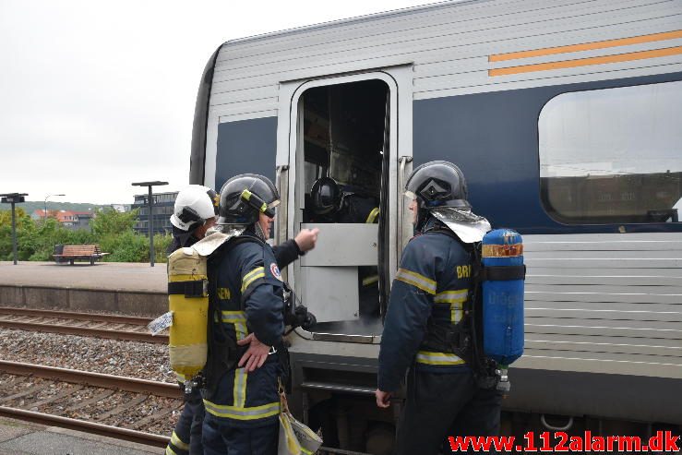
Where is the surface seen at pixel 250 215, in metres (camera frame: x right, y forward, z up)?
(-0.51, 2.88, 0.07)

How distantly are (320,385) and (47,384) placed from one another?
4848mm

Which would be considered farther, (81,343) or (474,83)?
(81,343)

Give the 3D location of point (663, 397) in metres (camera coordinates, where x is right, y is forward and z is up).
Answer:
(1.86, 2.96, -0.98)

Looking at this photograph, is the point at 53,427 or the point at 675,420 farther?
the point at 53,427

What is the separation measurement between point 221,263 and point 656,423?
9.09ft

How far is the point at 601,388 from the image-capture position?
10.0 ft

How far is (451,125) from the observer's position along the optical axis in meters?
3.42

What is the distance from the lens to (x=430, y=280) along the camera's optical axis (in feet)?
8.43

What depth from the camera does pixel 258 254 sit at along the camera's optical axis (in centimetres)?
271

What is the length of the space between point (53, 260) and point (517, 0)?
116 ft

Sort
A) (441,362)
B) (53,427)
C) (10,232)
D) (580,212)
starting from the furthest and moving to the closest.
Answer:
1. (10,232)
2. (53,427)
3. (580,212)
4. (441,362)

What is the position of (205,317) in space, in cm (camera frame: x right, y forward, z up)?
(-70, 264, -47)

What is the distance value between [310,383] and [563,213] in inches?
83.1

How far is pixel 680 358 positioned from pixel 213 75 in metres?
3.88

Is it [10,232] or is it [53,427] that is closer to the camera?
[53,427]

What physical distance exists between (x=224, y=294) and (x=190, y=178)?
1839 millimetres

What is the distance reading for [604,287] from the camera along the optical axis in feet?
9.86

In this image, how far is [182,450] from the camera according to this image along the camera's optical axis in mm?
3547

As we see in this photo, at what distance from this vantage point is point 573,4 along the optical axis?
3211 mm

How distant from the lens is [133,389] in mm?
6246

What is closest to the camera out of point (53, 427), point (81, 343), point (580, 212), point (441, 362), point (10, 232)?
point (441, 362)

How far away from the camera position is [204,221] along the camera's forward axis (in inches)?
130
